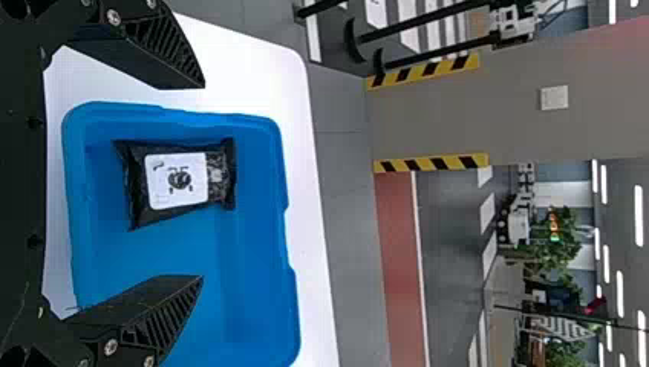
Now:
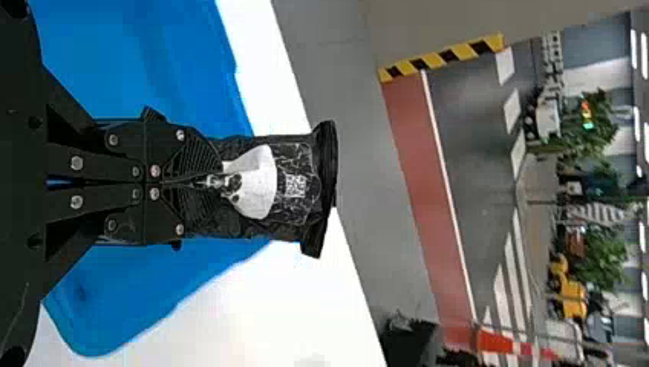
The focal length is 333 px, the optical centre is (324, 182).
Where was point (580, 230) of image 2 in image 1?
[543, 341]
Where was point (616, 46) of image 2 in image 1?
[580, 170]
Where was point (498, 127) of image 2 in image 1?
[473, 227]
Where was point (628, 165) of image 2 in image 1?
[588, 283]
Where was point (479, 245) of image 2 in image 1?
[445, 345]
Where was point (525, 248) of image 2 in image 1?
[489, 353]
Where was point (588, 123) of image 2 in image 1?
[554, 236]
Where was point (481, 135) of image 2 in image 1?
[457, 232]
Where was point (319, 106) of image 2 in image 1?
hidden
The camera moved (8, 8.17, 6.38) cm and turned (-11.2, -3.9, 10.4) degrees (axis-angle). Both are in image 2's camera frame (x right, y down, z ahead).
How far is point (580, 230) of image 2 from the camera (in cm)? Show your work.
In image 1: (543, 341)
Lens distortion: small
With the camera's turn undone = (543, 341) rotated by (11.2, 3.9, -10.4) degrees = (582, 231)
Parallax in x = 582 - 580 = 2 px, too small to triangulate
Depth by eye ≈ 991.3 cm
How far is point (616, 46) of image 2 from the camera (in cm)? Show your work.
In image 1: (580, 170)
Lens distortion: small
With the camera's turn undone = (580, 170) rotated by (11.2, 3.9, -10.4) degrees = (617, 47)
Parallax in x = 617 - 616 = 1 px, too small to triangulate
Depth by eye ≈ 1048.0 cm
